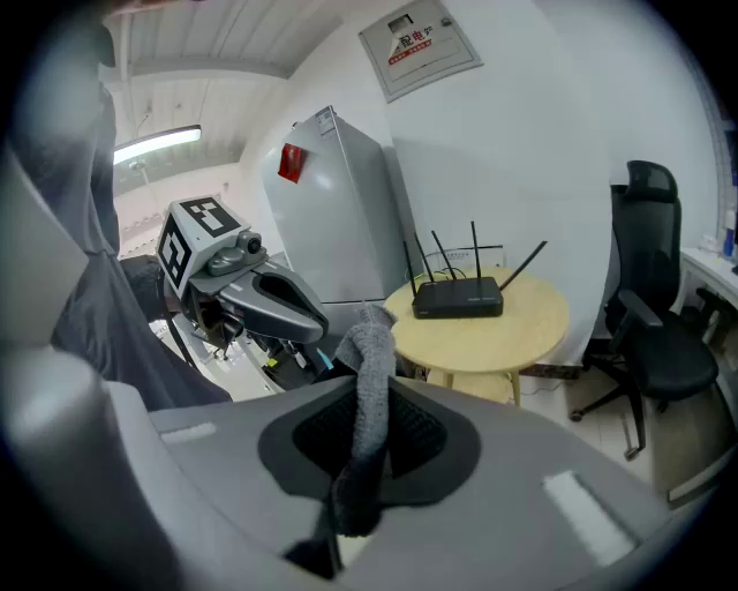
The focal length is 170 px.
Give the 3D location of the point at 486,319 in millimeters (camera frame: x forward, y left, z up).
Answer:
(402, -301, -69)

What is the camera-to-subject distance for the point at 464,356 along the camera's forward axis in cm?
32.6

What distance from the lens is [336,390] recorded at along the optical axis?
0.084 metres

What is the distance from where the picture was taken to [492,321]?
15.15 inches

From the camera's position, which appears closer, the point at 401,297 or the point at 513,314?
the point at 513,314

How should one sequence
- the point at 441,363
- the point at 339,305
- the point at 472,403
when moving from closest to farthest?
the point at 472,403, the point at 441,363, the point at 339,305

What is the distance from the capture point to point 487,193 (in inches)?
23.25

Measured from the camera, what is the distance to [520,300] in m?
0.409

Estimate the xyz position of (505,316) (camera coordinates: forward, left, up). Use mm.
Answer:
(380, -348, -62)

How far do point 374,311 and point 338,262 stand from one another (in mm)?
714

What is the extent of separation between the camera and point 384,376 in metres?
0.094

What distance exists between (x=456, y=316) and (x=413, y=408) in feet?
1.412

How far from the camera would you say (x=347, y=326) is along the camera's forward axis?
3.122 feet

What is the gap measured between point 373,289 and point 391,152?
2.822 ft

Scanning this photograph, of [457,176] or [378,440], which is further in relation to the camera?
[457,176]

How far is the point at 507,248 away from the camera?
0.632 m

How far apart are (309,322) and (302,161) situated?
78.9 centimetres

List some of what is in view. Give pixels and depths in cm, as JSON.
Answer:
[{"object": "grey cloth", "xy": [371, 352], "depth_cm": 9.9}, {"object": "router", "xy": [460, 299], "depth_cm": 44.9}]
